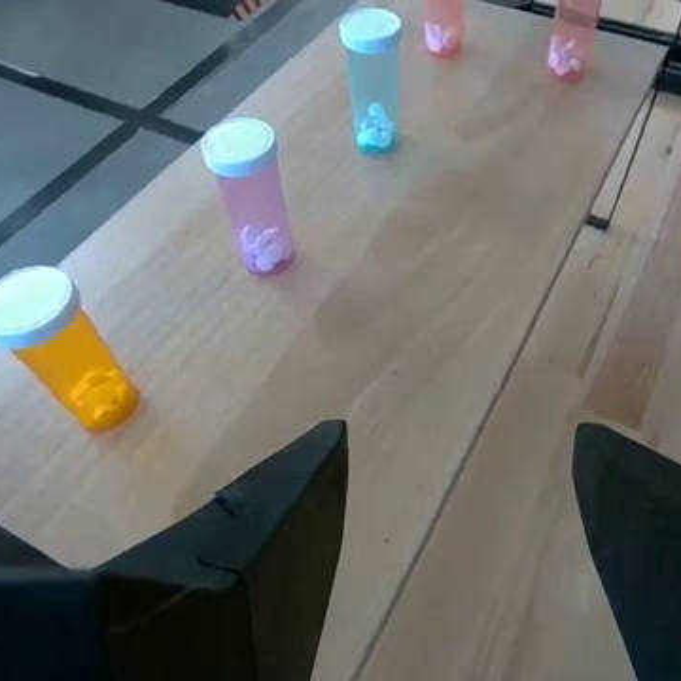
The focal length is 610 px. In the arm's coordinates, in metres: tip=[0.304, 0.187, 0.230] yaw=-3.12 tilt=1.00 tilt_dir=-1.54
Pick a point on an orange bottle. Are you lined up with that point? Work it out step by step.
Orange bottle: pixel (36, 322)
Going straight down, the gripper lands at: (455, 601)
Offset right in the image ~ -0.118 m
Offset up in the image ~ 0.058 m
Image right, in the arm's axes = (cos(yaw), sin(yaw)) = (cos(-3.12), sin(-3.12)) = (-1.000, -0.022)
Image up, in the arm's axes = (-sin(yaw), cos(yaw)) = (0.022, -1.000)
Move = offset right * image right + offset up * image up = -0.118 * (-1.000, -0.022) + 0.058 * (0.022, -1.000) = (0.119, -0.055) m
Target = tip + move = (0.304, 0.187) + (0.119, -0.055) = (0.423, 0.132) m
Distance to move = sqrt(0.119**2 + (-0.055)**2) = 0.131 m
Lined up (within 0.02 m)? 0.131 >= 0.02, so no
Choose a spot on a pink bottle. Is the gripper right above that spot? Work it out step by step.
Pink bottle: pixel (243, 140)
Going straight down, the gripper lands at: (455, 601)
Offset right in the image ~ -0.073 m
Offset up in the image ~ 0.140 m
Image right, in the arm's axes = (cos(yaw), sin(yaw)) = (cos(-3.12), sin(-3.12)) = (-1.000, -0.022)
Image up, in the arm's axes = (-sin(yaw), cos(yaw)) = (0.022, -1.000)
Move = offset right * image right + offset up * image up = -0.073 * (-1.000, -0.022) + 0.140 * (0.022, -1.000) = (0.076, -0.138) m
Target = tip + move = (0.304, 0.187) + (0.076, -0.138) = (0.380, 0.049) m
Distance to move = sqrt(0.076**2 + (-0.138)**2) = 0.158 m
Lined up (within 0.02 m)? 0.158 >= 0.02, so no
